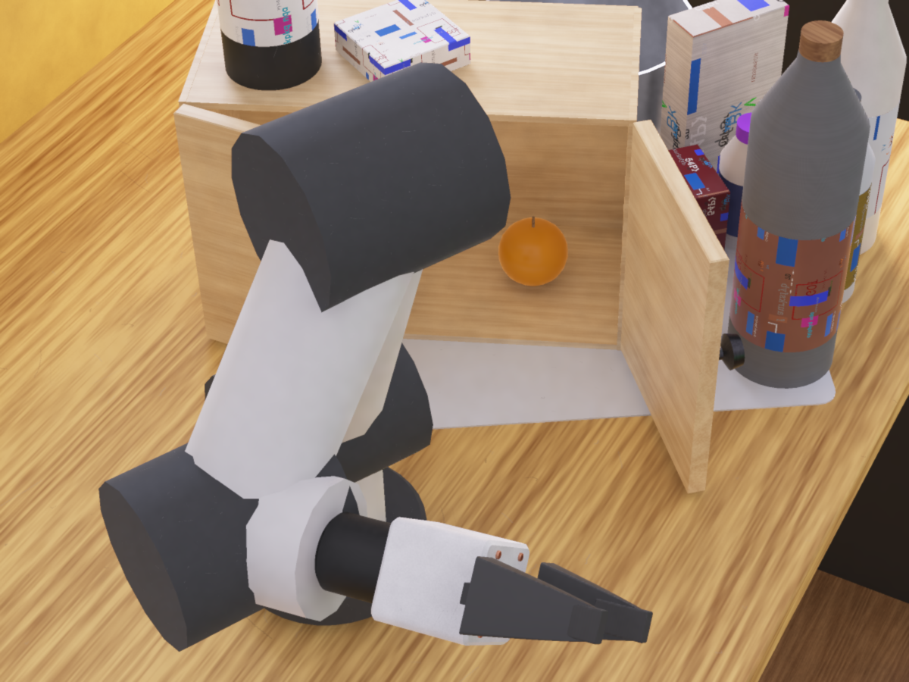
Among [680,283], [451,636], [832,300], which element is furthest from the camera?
[832,300]

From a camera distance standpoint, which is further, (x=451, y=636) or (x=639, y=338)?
(x=639, y=338)

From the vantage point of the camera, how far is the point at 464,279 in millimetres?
1584

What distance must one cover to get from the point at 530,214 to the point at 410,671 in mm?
501

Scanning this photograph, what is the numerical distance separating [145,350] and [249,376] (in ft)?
1.72

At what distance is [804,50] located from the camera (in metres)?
1.31

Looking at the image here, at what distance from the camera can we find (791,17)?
1998 mm

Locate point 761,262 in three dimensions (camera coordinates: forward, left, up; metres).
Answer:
(1.409, -0.237, 0.061)

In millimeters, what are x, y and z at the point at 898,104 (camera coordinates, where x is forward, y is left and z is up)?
(1521, -369, 197)

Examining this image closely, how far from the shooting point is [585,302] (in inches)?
61.34

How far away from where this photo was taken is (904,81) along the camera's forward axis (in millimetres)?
1977

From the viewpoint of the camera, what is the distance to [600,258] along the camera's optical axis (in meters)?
1.60

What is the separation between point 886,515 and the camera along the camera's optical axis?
2.39 metres

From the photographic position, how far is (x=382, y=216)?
3.231ft

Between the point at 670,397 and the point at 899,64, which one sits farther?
the point at 899,64

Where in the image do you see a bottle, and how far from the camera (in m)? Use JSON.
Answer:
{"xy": [798, 215], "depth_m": 1.364}

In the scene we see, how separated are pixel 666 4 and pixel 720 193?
10.67 inches

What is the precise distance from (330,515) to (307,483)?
23mm
